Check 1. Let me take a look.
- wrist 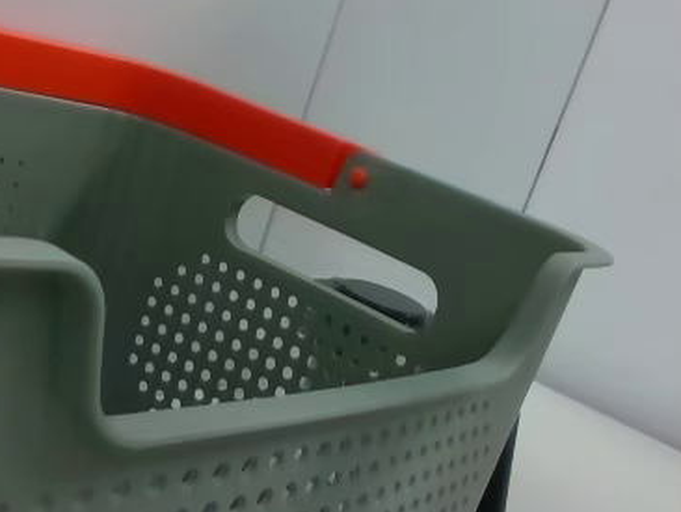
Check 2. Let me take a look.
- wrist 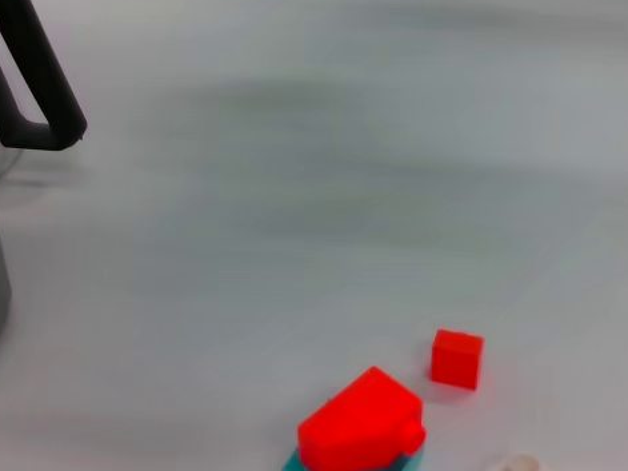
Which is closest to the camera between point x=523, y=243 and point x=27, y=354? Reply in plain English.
It looks like point x=27, y=354 is nearer.

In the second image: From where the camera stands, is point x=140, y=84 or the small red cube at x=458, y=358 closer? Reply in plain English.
The small red cube at x=458, y=358, I think.

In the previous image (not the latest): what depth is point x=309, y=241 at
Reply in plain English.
0.748 m.

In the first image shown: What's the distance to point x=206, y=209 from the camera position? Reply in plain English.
Approximately 0.524 m.

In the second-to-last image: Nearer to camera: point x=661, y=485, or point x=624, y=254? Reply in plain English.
point x=661, y=485

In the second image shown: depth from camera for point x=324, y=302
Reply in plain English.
It's about 0.312 m away.

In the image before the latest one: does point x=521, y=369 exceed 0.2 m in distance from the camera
yes

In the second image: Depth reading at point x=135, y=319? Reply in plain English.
That's 0.306 m.

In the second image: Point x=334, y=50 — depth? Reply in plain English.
0.536 m or so.

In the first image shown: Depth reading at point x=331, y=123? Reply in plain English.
It's 0.713 m away.

